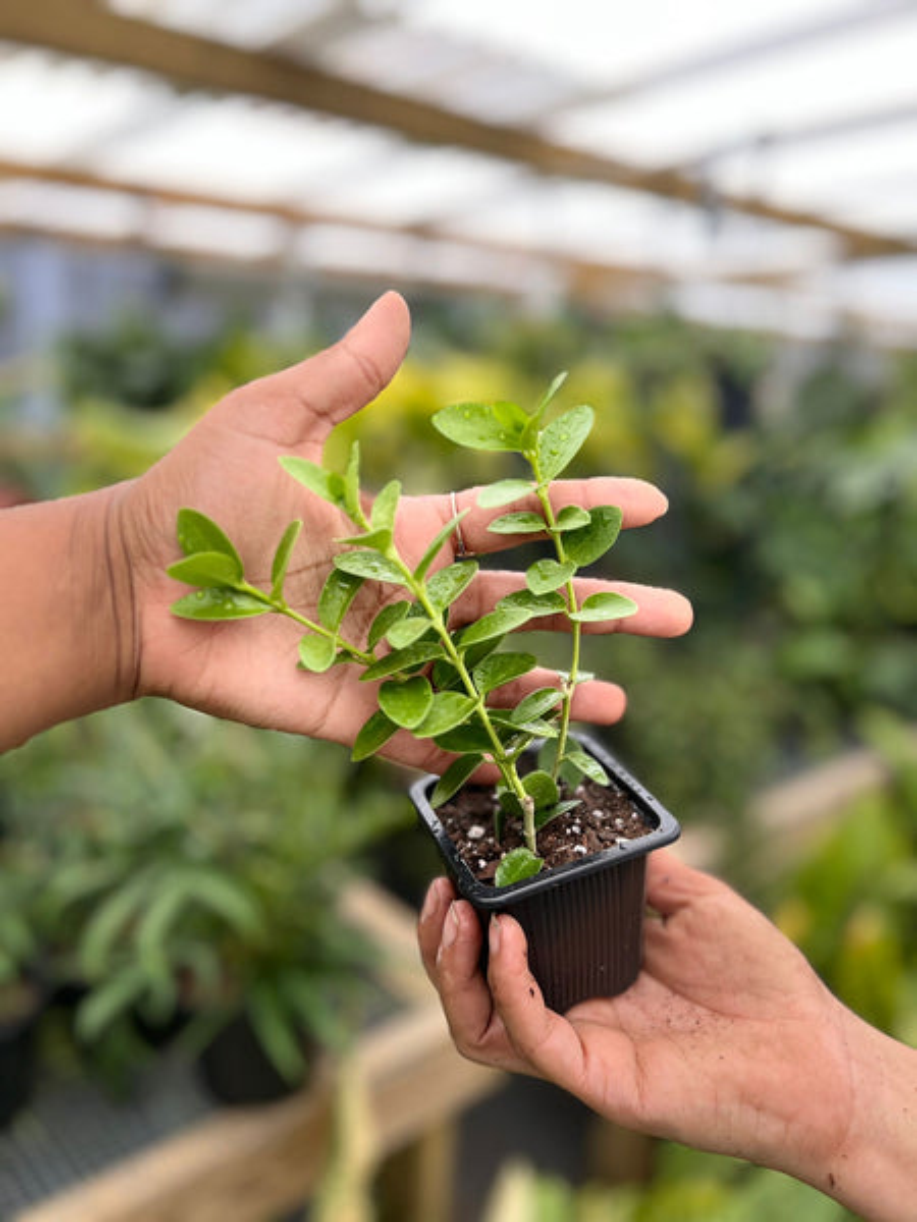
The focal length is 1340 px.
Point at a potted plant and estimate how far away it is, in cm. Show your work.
Pixel: (457, 681)
Edge pixels: (353, 449), (622, 986)
Span in pixels = sqrt((622 - 353)^2 + (986 - 449)^2) = 601 px
True span ≈ 18.0 cm
Distance from the camera = focal length * true span / span in pixels = 1340 * 18.0 / 601 = 40.1 cm
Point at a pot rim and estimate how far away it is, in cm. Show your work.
Pixel: (559, 872)
Edge pixels: (445, 858), (673, 815)
Span in pixels = sqrt((673 - 445)^2 + (858 - 815)^2) = 232 px
True span ≈ 6.8 cm
Distance from the camera = focal length * true span / span in pixels = 1340 * 6.8 / 232 = 39.3 cm
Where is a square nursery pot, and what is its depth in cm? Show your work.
Pixel: (571, 899)
Edge pixels: (418, 781), (640, 952)
Span in pixels = sqrt((640 - 418)^2 + (952 - 781)^2) = 280 px
True span ≈ 8.6 cm
Distance from the camera = focal length * true span / span in pixels = 1340 * 8.6 / 280 = 41.2 cm
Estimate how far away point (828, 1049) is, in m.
0.412
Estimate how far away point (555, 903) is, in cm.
40.2
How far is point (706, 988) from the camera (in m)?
0.433
